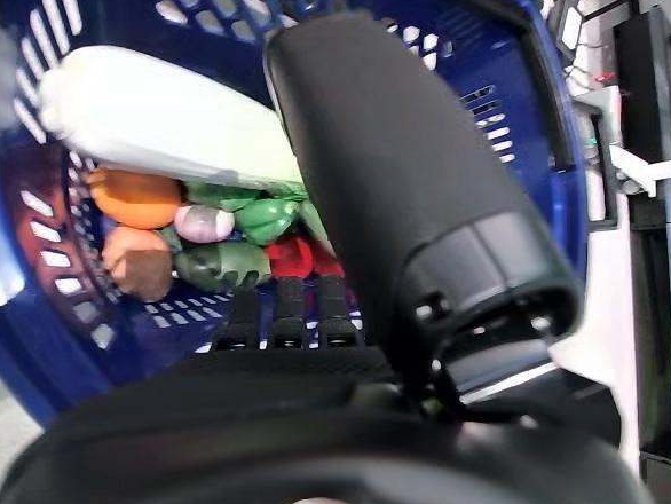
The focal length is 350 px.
<question>Measure the spot at pixel (135, 4) to the spot at pixel (577, 183), straight line.
1) 652mm 2) 313mm</question>
<answer>2) 313mm</answer>
<question>I need the actual distance from the spot at pixel (10, 409) to the spot at pixel (14, 416), not the on-screen one.</question>
<answer>8mm</answer>
